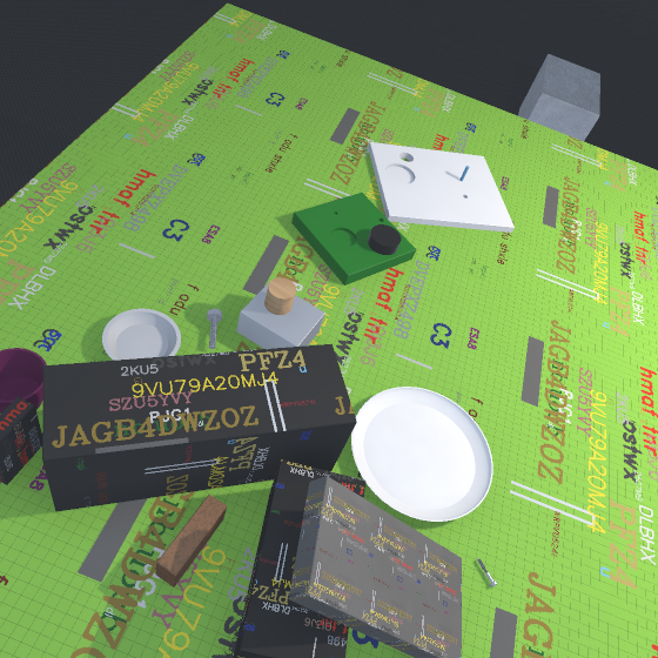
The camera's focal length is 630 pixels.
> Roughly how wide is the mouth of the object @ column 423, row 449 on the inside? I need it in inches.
5
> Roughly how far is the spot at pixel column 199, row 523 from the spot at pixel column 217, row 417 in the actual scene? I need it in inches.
3
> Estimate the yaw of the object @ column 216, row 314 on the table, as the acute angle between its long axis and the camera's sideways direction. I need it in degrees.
87
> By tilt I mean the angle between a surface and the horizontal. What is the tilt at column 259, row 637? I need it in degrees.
0
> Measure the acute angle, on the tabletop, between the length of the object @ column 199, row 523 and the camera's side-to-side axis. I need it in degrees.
61
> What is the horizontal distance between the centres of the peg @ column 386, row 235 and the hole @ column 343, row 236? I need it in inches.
2
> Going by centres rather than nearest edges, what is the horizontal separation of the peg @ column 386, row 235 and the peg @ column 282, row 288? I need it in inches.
7
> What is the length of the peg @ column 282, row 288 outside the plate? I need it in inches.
1
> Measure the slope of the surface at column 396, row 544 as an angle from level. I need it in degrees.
31
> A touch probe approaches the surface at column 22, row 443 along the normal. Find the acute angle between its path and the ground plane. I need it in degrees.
0
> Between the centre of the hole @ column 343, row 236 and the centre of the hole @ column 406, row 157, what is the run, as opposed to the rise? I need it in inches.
8
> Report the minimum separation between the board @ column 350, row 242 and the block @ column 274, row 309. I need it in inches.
3
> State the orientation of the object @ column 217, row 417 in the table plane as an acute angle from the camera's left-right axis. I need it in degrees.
15
